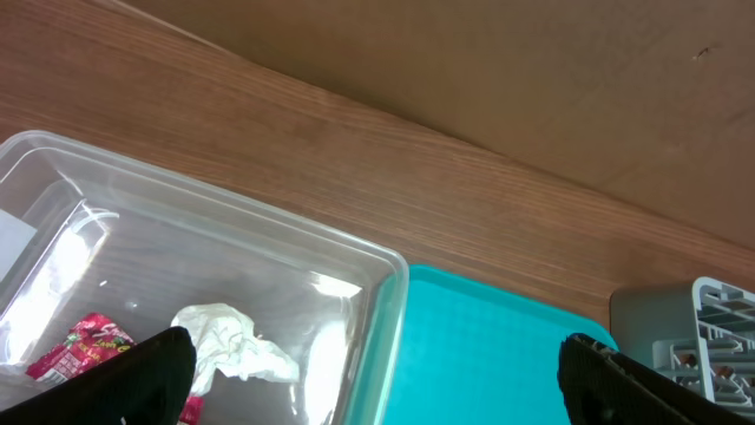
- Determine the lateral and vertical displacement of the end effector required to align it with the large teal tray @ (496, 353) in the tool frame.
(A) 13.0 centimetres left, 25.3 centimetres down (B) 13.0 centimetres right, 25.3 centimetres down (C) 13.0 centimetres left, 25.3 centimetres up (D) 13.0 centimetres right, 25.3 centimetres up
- (B)
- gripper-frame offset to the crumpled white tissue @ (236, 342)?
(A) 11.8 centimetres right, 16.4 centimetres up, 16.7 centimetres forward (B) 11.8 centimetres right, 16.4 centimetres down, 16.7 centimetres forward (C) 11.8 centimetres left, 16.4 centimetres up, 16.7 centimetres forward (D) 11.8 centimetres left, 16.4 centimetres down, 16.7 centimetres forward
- (D)
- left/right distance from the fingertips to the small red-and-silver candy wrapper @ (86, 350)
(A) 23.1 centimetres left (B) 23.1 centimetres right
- (A)
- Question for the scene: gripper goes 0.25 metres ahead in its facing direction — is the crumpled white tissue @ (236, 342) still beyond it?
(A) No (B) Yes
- (A)
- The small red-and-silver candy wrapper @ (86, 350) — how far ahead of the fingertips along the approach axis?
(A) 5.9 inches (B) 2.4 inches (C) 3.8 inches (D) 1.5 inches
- (A)
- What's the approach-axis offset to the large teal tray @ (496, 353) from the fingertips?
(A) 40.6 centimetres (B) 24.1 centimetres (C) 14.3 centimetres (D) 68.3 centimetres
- (B)
